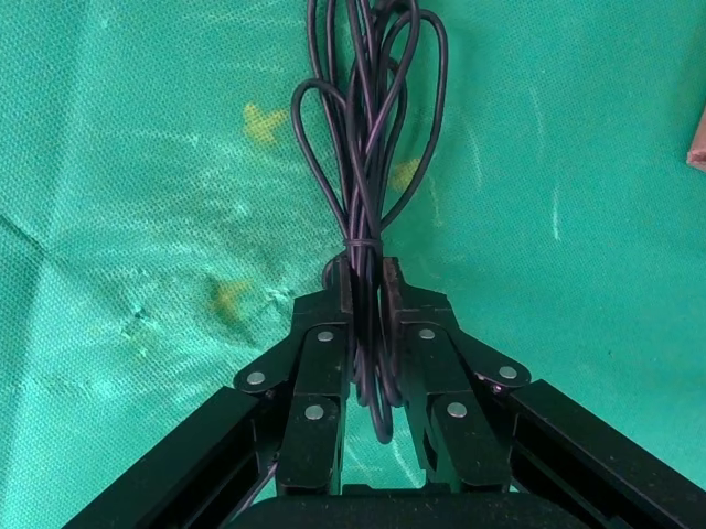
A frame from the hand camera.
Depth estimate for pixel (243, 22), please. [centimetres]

The depth is 14.9 cm.

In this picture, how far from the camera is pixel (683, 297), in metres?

Maybe 0.232 m.

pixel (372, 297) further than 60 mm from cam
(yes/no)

yes

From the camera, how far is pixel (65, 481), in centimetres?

It's about 16.2 cm away.

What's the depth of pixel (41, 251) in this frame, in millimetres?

145 mm, roughly.

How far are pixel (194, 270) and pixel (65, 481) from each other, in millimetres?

Around 87 mm.

